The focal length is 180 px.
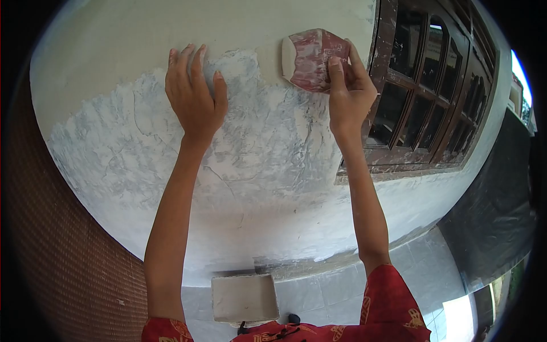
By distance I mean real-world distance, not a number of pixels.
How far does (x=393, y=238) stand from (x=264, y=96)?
4.504 feet

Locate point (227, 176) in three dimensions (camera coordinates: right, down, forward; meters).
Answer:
(-0.102, 0.002, 0.382)

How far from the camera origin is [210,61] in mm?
214

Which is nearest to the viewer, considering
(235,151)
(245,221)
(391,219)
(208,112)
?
(208,112)

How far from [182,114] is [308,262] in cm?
102.8

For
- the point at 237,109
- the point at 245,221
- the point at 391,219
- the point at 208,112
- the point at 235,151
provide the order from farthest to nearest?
the point at 391,219 > the point at 245,221 > the point at 235,151 > the point at 237,109 > the point at 208,112

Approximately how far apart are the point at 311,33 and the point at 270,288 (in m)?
1.10

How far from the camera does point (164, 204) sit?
227 millimetres

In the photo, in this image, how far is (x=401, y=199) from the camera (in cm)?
63.4

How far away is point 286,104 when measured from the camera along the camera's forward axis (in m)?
0.29

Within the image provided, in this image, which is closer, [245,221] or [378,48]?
[378,48]

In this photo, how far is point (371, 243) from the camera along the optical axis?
0.860 ft

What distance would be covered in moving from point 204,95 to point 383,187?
1.927 feet

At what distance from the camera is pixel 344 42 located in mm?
174

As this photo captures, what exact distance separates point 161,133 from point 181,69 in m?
0.15

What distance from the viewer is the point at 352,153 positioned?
0.758 feet

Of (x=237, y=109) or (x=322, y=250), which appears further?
(x=322, y=250)

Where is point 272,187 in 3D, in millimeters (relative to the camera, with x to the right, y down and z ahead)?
(-1, 31, 433)

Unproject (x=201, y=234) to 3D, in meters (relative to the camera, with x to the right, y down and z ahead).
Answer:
(-0.256, 0.211, 0.562)

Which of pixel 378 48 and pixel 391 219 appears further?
pixel 391 219

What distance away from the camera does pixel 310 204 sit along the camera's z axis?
505 mm

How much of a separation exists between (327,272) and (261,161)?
1426mm

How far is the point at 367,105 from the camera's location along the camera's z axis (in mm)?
198
